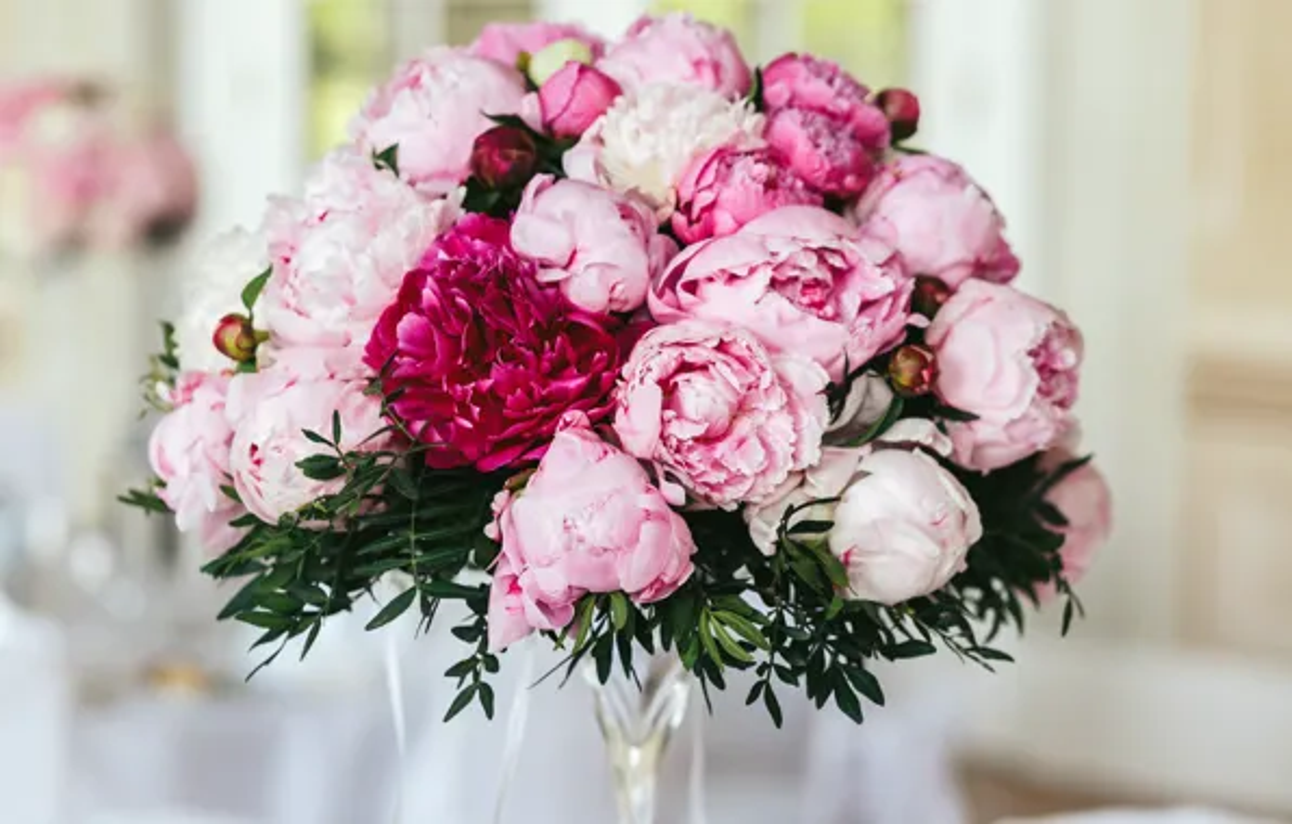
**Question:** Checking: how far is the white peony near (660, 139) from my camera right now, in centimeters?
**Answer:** 139.6cm

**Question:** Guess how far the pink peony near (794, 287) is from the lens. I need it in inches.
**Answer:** 52.6in

